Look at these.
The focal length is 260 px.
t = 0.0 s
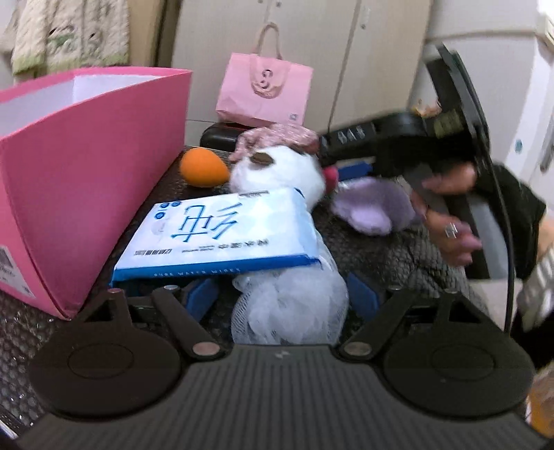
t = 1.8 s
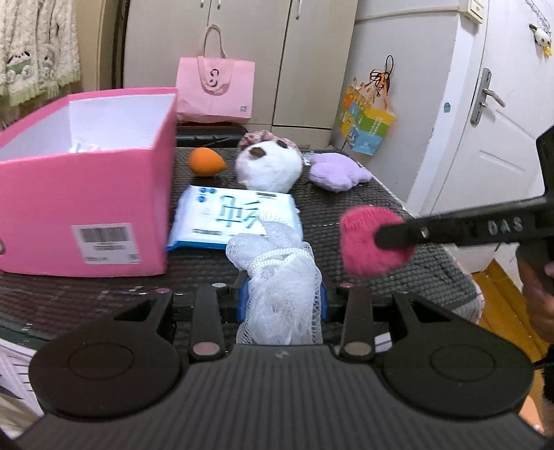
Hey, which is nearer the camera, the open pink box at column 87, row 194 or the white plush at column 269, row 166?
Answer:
The open pink box.
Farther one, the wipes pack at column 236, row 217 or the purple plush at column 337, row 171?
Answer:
The purple plush.
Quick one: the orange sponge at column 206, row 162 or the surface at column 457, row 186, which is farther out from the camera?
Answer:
The surface at column 457, row 186.
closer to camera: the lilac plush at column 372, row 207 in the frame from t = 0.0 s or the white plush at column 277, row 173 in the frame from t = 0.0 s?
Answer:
The white plush.
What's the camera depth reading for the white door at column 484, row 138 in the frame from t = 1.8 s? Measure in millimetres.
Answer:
727 mm.
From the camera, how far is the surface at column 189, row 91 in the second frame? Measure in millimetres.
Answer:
878 mm.
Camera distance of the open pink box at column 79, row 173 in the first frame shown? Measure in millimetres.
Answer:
105 mm.
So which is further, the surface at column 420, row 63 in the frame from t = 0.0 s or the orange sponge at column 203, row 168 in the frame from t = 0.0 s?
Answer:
The surface at column 420, row 63 in the frame from t = 0.0 s.
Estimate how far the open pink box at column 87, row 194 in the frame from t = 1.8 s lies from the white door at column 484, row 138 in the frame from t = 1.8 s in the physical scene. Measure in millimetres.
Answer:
1122 mm.
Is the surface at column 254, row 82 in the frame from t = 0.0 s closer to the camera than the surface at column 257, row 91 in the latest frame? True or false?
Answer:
True.
